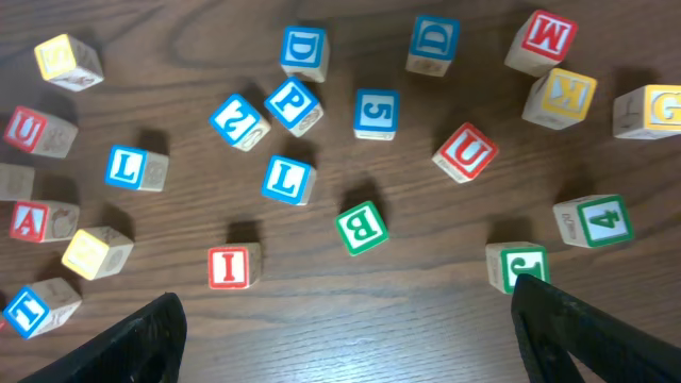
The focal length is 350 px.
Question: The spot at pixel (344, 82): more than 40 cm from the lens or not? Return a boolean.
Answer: false

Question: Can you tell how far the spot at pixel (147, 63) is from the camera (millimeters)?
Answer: ~299 mm

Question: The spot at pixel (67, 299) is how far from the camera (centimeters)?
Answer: ~28.1 cm

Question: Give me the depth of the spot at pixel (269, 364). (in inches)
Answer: ~10.8 in

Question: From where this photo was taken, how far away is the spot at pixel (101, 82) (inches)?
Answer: ~11.9 in

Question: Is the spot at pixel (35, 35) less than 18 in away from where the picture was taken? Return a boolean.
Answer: true

